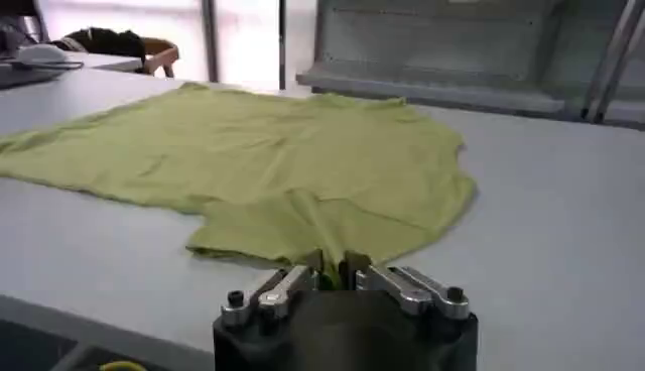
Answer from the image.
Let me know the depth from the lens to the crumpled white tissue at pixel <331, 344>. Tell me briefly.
I can't see the crumpled white tissue here.
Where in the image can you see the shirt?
<303, 227>
